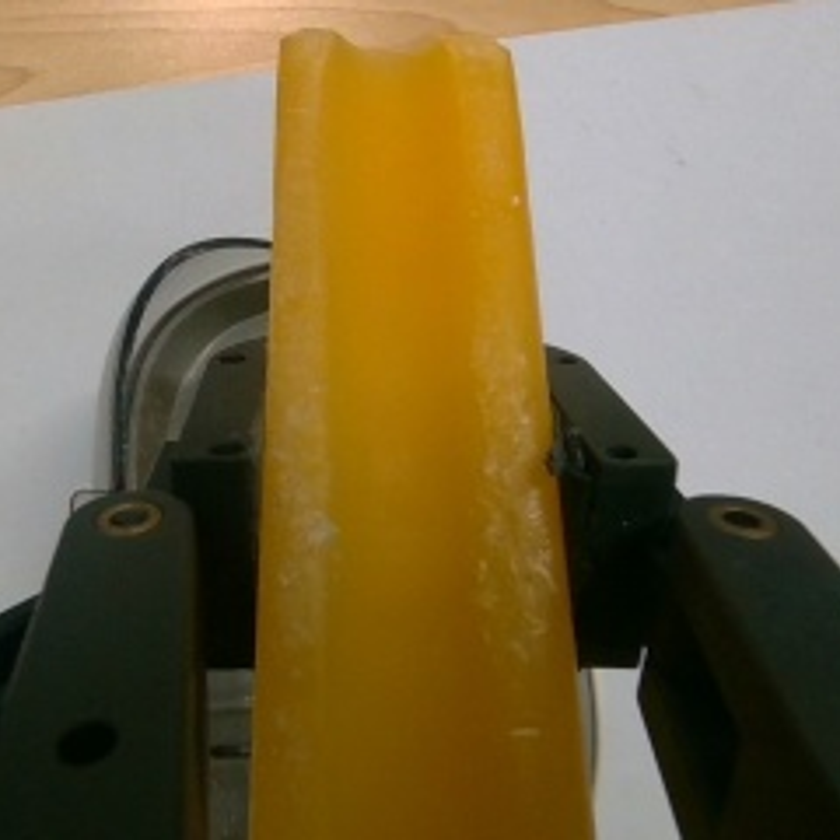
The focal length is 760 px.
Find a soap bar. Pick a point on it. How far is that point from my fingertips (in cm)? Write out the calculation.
Where the fingertips would meet: pixel (376, 387), depth ≈ 10.8 cm
Soap bar: pixel (418, 708), depth ≈ 7.3 cm
Ahead = object depth - fingertip depth = 7.3 - 10.8 = -3.5 cm
Right of the fingertips ≈ 0.3 cm
Down from the fingertips ≈ 3.2 cm
Total distance = sqrt(ahead^2 + right^2 + down^2) = sqrt((-3.5)^2 + 0.3^2 + 3.2^2) = 4.8 cm
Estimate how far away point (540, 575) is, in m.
0.078
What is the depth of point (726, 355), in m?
0.220
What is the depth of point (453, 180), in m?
0.093
